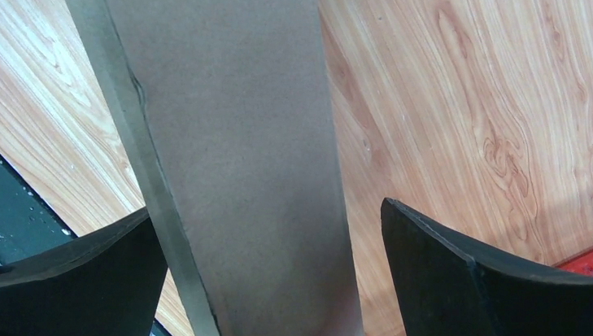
[request] dist pixel (410, 15) to pixel (185, 142)?
(a) 0.15 m (b) 0.25 m
[reply] (b)
[request] Which has more distance from the camera: pixel (313, 279) or the box at (239, 133)?
(a) the box at (239, 133) (b) pixel (313, 279)
[reply] (b)
[request] does pixel (1, 160) sit further than 0.1 m away from the lens
(a) No (b) Yes
[reply] (b)
[request] How much distance separates the camera from pixel (508, 71)?
(a) 0.31 m (b) 0.47 m
[reply] (a)
